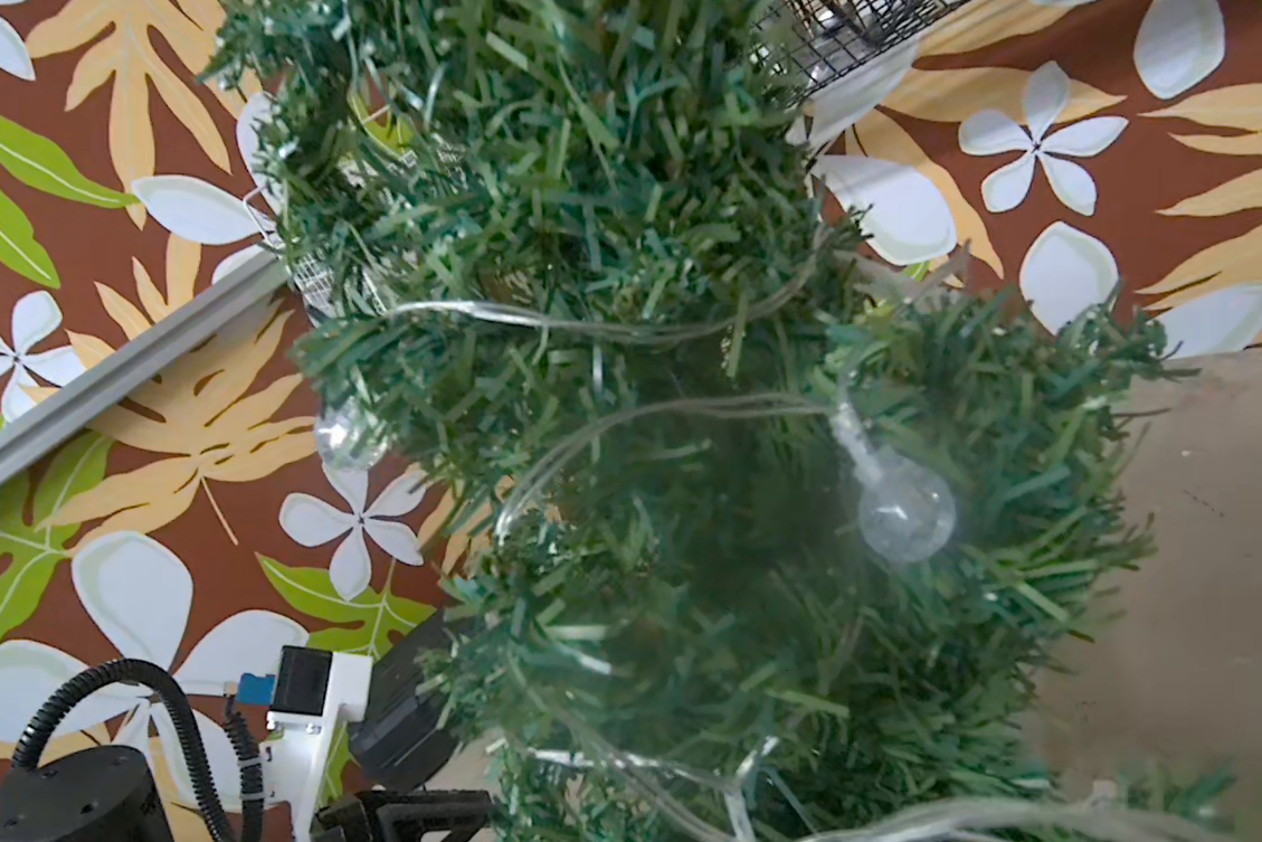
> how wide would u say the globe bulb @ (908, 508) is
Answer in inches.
Approx. 0.7 inches
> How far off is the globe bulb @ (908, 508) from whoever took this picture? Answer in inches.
Approx. 5.4 inches
